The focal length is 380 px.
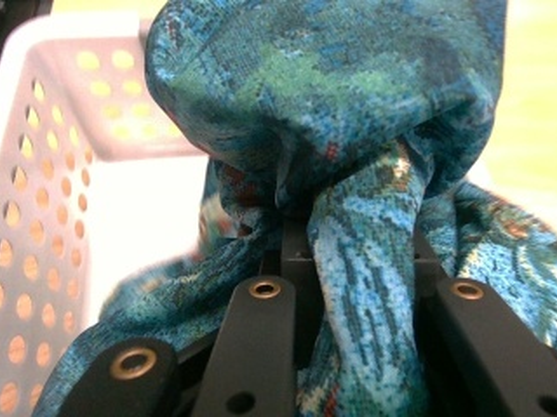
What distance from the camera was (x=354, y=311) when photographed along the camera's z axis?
0.225 ft

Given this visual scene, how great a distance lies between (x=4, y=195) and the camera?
0.437 ft

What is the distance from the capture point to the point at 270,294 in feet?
0.242

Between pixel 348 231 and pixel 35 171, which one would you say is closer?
pixel 348 231

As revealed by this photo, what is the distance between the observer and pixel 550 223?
0.211 metres

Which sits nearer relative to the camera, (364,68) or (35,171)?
(364,68)

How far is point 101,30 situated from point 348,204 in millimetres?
141

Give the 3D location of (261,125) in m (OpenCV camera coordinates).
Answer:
(-0.003, -0.018, 0.082)

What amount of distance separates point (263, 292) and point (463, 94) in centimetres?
5.8

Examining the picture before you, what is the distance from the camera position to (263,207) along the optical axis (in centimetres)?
11.3

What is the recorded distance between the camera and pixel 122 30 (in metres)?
0.163

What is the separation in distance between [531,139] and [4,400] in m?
0.301

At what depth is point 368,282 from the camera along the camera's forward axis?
71 millimetres

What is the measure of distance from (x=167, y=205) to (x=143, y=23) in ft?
0.284

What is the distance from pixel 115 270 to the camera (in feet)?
0.613

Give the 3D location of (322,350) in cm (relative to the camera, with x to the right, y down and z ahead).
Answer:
(0.9, 2.7, 7.2)

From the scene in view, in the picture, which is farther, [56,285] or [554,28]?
[554,28]
